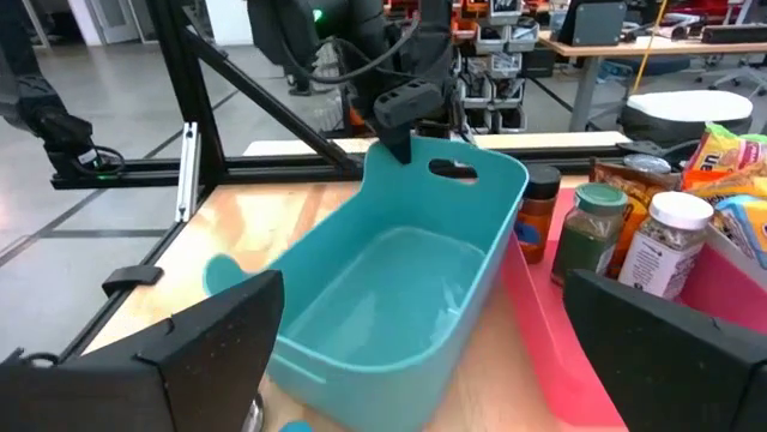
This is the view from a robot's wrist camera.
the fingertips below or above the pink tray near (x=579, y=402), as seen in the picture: Above.
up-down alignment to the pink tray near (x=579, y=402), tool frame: Down by 155 mm.
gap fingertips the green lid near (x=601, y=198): 307 mm.
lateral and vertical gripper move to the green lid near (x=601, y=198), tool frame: Right by 185 mm and down by 51 mm.
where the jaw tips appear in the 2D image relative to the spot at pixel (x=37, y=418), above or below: Above.
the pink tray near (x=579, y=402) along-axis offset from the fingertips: 106 mm.
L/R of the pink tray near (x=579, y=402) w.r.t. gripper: Right.
